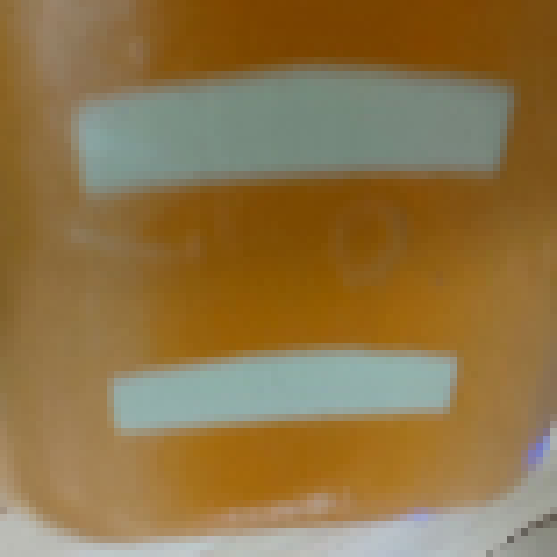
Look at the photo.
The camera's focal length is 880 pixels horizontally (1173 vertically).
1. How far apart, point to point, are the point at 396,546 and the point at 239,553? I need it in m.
0.078 m
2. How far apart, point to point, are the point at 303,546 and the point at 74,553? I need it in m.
0.107 m
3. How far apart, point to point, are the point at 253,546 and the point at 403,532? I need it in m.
0.073 m
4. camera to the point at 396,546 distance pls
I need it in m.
0.434 m
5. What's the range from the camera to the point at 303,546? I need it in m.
0.423 m
